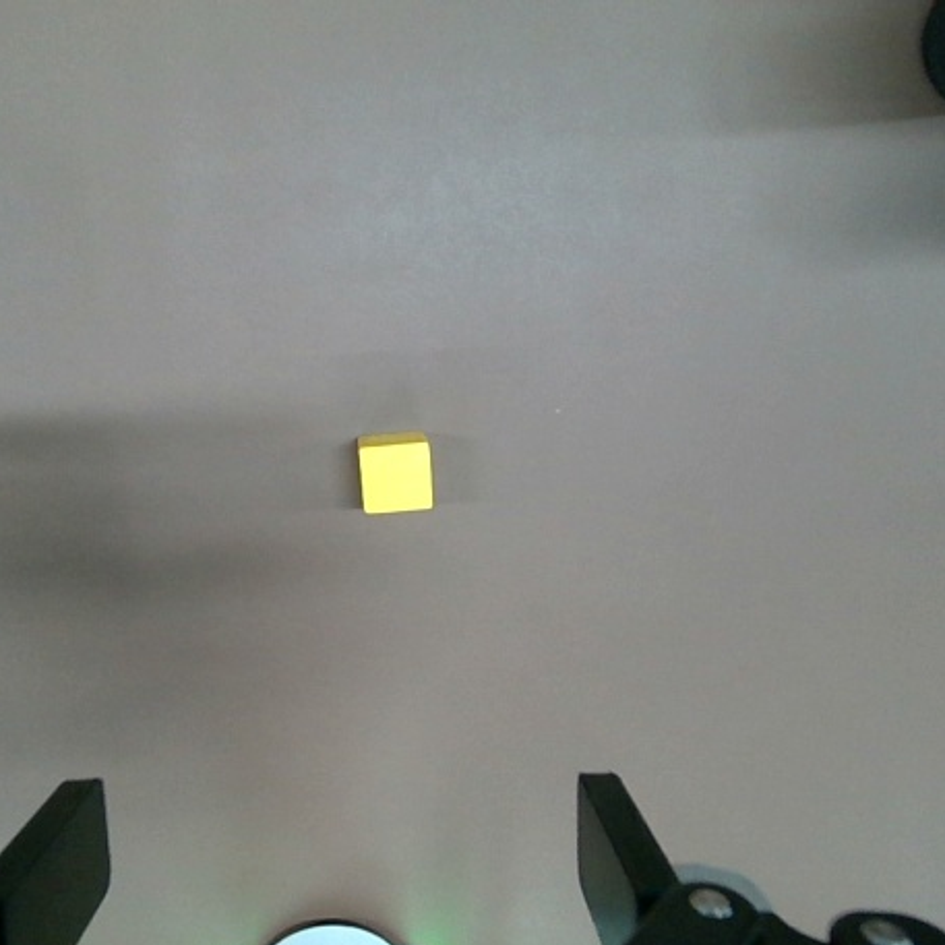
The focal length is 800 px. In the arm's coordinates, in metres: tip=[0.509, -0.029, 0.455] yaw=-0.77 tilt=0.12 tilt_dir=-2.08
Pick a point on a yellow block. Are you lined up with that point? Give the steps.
Yellow block: at (393, 460)
Going straight down, the gripper lands at: (356, 438)
Offset right in the image ~ 0.027 m
Offset up in the image ~ -0.009 m
Image right, in the arm's axes = (cos(yaw), sin(yaw)) = (cos(-0.77), sin(-0.77)) = (0.718, -0.696)
Image up, in the arm's axes = (-sin(yaw), cos(yaw)) = (0.696, 0.718)
Move = offset right * image right + offset up * image up = 0.027 * (0.718, -0.696) + (-0.009) * (0.696, 0.718) = (0.013, -0.025) m
New position = tip + move = (0.509, -0.029) + (0.013, -0.025) = (0.522, -0.054) m
Distance to move = sqrt(0.013**2 + (-0.025)**2) = 0.028 m
Lined up (within 0.02 m)? 0.028 >= 0.02, so no
